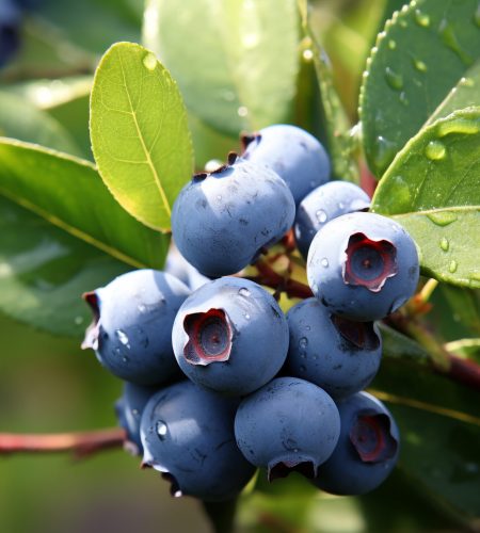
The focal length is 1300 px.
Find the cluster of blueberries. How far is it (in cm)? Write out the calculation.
Pixel: (243, 336)
Opposite edges: (218, 499), (307, 134)
Size in pixels = sqrt((307 - 218)^2 + (499 - 134)^2) = 376 px
Actual size: about 4.8 cm
Distance = focal length * actual size / size in pixels = 1300 * 4.8 / 376 = 16.6 cm
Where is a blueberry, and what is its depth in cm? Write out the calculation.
Pixel: (230, 216)
Opposite edges: (180, 251), (283, 181)
Size in pixels = sqrt((283 - 180)^2 + (251 - 181)^2) = 125 px
Actual size: about 1.6 cm
Distance = focal length * actual size / size in pixels = 1300 * 1.6 / 125 = 16.6 cm
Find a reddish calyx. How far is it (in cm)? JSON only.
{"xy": [369, 262], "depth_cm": 16.2}
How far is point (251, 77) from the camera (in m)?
0.220
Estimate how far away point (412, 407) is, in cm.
20.9
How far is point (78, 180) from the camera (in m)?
0.198
